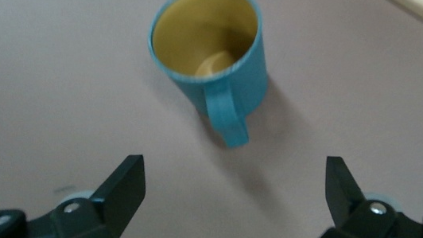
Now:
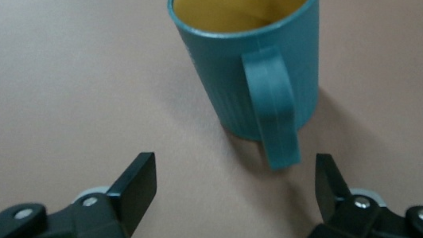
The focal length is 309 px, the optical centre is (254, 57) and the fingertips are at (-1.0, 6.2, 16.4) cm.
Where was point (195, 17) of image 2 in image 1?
[170, 50]
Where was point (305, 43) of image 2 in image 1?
[250, 72]
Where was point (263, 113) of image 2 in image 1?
[218, 128]
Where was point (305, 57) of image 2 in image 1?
[251, 77]
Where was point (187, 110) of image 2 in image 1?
[168, 93]
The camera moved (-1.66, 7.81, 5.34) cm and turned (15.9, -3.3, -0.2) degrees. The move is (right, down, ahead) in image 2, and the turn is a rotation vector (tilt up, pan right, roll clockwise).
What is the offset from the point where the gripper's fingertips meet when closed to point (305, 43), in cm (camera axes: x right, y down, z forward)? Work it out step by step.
In image 1: (250, 72)
Lens distortion: small
Without the rotation = (250, 72) rotated by (-15.9, 3.3, 0.2) degrees = (268, 162)
Shift in y = 162 − 43 = 119 px
Pixels from centre = 162 − 57 = 105 px
Depth = (focal length × move down − pixels from centre × move ahead) ÷ shift = (309 × 7.81 − 105 × 5.34) ÷ 119 = (2413.29 − 560.7) ÷ 119 = 1852.59 ÷ 119 = 15.6 cm
Right of the camera = (x − centre x) × depth ÷ focal length = (305 − 254) × 15.6 ÷ 309 = 2.6 cm
Down from the camera = (y − centre y) × depth ÷ focal length = (43 − 57) × 15.6 ÷ 309 = -0.7 cm
Offset = (right, down, depth) − fingertips = (2.6, -0.7, 15.6) − (-1.0, 6.2, 16.4) = (3.6, -6.9, -0.8) cm
If I closed now, would that point be between the fingertips? no
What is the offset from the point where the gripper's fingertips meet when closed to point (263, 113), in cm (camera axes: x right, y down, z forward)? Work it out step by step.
In image 1: (218, 128)
Lens distortion: small
Without the rotation = (218, 128) rotated by (-15.9, 3.3, 0.2) degrees = (233, 226)
Shift in y = 226 − 113 = 113 px
Pixels from centre = 226 − 57 = 169 px
Depth = (focal length × move down − pixels from centre × move ahead) ÷ shift = (309 × 7.81 − 169 × 5.34) ÷ 113 = (2413.29 − 902.46) ÷ 113 = 1510.83 ÷ 113 = 13.4 cm
Right of the camera = (x − centre x) × depth ÷ focal length = (263 − 254) × 13.4 ÷ 309 = 0.4 cm
Down from the camera = (y − centre y) × depth ÷ focal length = (113 − 57) × 13.4 ÷ 309 = 2.4 cm
Offset = (right, down, depth) − fingertips = (0.4, 2.4, 13.4) − (-1.0, 6.2, 16.4) = (1.4, -3.8, -3.0) cm
If I closed now, would that point be between the fingertips? no
